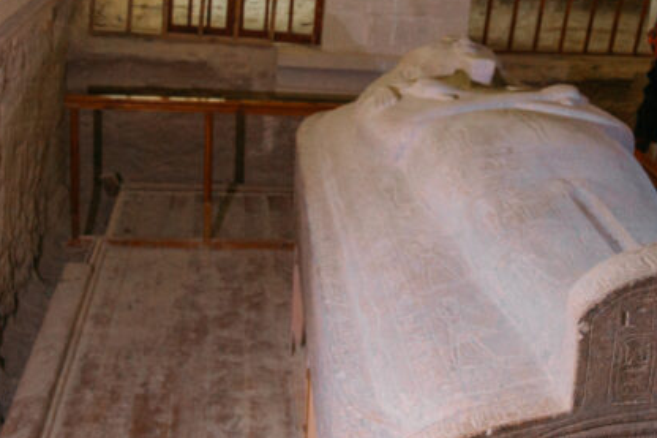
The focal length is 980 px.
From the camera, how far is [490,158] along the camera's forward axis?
303cm

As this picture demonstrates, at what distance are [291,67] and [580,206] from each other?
3.61 metres

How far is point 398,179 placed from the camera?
3355 millimetres

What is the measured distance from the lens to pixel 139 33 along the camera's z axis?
6.05 m

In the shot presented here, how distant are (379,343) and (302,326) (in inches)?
63.8

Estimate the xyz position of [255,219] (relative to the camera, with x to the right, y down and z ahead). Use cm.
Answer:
(-41, -1, 569)

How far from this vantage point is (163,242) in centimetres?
512

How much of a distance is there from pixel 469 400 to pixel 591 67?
4843 millimetres

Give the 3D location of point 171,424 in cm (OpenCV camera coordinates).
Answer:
(-57, 74, 377)

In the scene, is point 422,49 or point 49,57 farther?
point 49,57

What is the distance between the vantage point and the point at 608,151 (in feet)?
10.3

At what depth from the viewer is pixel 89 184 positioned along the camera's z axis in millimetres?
6203

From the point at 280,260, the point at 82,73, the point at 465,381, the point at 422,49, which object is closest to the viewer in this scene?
the point at 465,381

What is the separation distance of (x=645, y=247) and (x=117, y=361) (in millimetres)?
2569

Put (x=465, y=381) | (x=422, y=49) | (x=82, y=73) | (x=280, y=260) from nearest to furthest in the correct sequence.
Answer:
(x=465, y=381) → (x=422, y=49) → (x=280, y=260) → (x=82, y=73)

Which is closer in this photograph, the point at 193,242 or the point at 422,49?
the point at 422,49

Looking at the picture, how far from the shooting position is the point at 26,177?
4.81m

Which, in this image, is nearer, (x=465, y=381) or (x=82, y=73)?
(x=465, y=381)

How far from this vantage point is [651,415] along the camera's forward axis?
222 centimetres

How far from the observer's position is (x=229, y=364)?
13.7 ft

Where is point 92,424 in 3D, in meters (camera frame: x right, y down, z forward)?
(-0.84, 0.73, 3.73)

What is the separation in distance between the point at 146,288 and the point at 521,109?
214 centimetres

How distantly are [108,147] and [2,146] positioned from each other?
188cm
